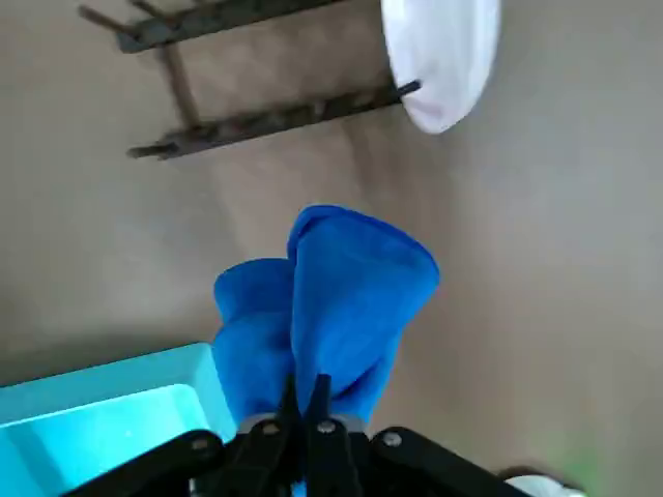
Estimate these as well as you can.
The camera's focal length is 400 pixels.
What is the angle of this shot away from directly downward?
about 18 degrees

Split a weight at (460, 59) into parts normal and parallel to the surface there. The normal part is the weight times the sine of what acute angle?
about 1 degree

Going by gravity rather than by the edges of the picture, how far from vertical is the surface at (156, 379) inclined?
about 6 degrees

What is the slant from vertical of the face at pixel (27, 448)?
about 83 degrees

